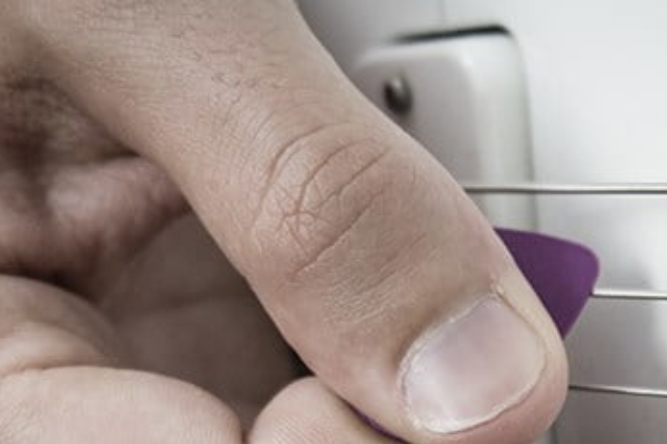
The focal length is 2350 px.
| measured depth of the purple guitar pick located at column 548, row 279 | 21.8 cm. |
